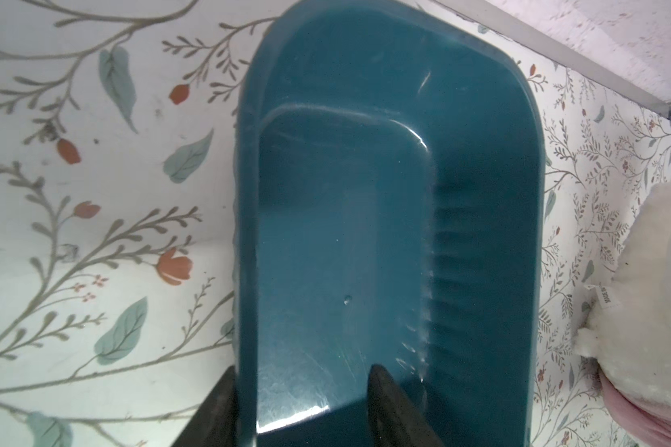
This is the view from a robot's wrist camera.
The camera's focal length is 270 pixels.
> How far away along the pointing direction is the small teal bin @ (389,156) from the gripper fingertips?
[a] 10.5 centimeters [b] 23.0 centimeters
[a] 10.5 centimeters
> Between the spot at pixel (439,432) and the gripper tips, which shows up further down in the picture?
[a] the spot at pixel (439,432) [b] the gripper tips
[a] the spot at pixel (439,432)
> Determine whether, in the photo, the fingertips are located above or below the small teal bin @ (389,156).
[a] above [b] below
[b] below
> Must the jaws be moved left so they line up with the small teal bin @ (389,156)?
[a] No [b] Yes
[a] No
